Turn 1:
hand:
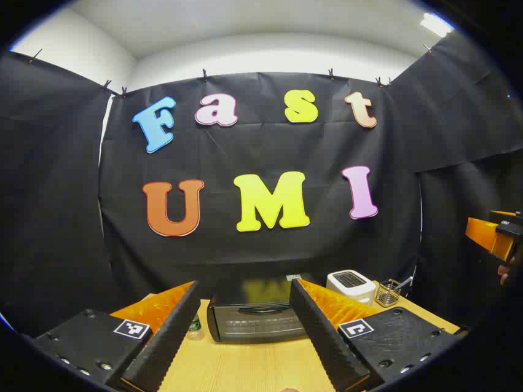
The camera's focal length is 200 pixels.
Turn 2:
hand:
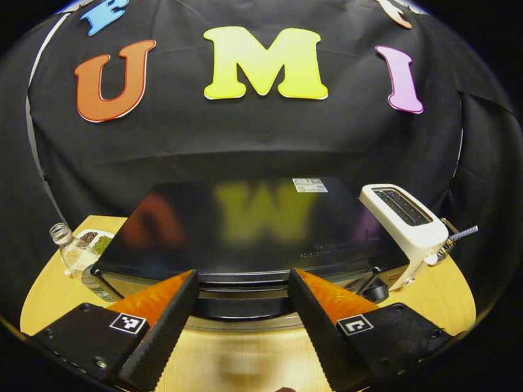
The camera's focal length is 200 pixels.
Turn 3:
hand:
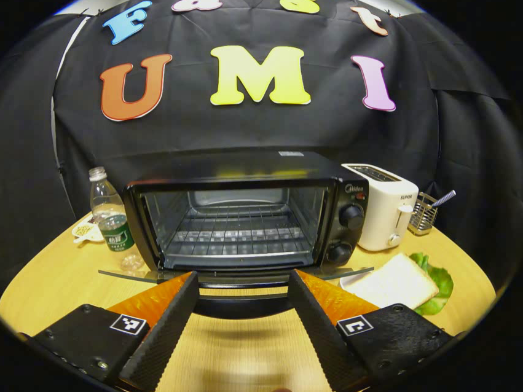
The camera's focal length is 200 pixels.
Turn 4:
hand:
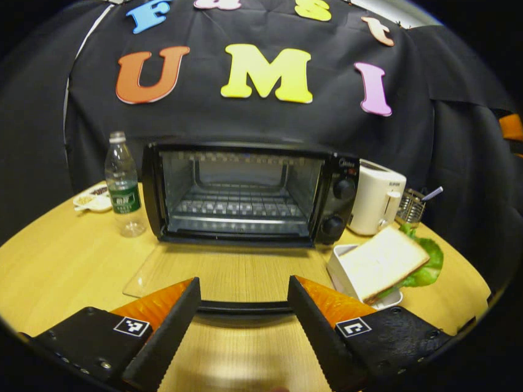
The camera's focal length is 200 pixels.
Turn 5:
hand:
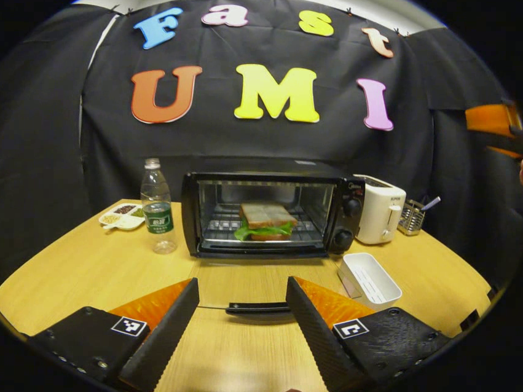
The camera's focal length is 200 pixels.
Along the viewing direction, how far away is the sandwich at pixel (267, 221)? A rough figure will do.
36 centimetres

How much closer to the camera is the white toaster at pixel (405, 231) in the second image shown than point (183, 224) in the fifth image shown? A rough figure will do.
10 centimetres

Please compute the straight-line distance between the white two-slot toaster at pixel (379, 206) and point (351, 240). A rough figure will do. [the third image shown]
11 centimetres

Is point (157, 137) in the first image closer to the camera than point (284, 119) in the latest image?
no

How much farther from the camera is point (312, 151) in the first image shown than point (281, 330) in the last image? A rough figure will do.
72 centimetres

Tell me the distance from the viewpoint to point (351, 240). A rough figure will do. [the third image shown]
26 centimetres

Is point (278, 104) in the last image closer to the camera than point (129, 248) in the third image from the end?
no

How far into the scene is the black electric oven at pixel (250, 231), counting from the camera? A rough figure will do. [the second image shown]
19 centimetres

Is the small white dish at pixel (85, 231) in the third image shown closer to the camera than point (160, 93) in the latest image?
yes

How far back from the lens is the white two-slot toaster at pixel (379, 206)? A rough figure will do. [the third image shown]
30 centimetres

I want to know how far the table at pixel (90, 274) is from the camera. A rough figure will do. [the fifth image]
24 centimetres

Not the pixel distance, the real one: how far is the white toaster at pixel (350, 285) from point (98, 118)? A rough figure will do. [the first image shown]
140 centimetres

